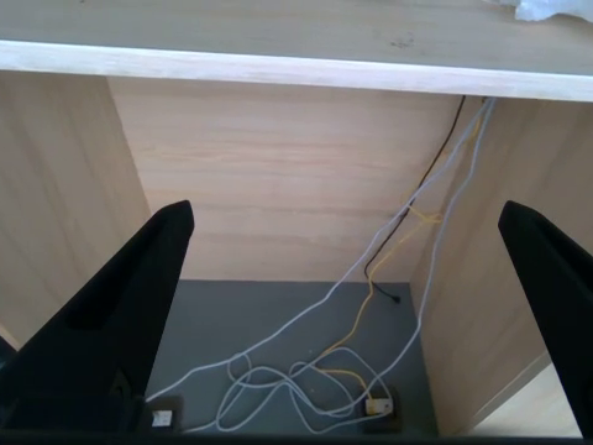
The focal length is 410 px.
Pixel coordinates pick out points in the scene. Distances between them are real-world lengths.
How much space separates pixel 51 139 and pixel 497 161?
78.8cm

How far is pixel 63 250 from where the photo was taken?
685 millimetres

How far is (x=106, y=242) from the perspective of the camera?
2.747 ft

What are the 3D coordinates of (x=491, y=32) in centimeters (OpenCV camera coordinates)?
(15.4, -14.9, 31.8)

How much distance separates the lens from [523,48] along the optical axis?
299mm

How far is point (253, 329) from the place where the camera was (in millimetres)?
1229

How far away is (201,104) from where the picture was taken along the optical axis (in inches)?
34.48

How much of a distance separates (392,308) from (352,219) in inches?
13.70

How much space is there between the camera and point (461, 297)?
0.945 meters

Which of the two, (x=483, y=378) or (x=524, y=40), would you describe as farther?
(x=483, y=378)

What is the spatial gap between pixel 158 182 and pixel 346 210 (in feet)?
1.560

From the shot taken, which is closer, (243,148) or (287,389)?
(243,148)

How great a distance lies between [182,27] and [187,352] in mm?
1043

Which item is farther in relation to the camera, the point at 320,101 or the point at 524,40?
the point at 320,101

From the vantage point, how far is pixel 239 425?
1.073 m

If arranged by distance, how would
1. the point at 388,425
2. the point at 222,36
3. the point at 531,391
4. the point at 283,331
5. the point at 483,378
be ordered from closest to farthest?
the point at 222,36, the point at 531,391, the point at 483,378, the point at 388,425, the point at 283,331

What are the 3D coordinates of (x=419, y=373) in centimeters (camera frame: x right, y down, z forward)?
(35.2, 42.9, 114.0)

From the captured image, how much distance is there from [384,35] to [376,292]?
3.541ft

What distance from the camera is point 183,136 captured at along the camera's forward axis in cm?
93.3

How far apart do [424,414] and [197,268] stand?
771 millimetres

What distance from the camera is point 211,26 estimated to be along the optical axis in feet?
0.999

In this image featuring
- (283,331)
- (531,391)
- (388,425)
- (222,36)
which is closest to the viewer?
(222,36)

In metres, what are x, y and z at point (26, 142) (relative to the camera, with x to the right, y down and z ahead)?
(-0.367, -0.109, 0.592)
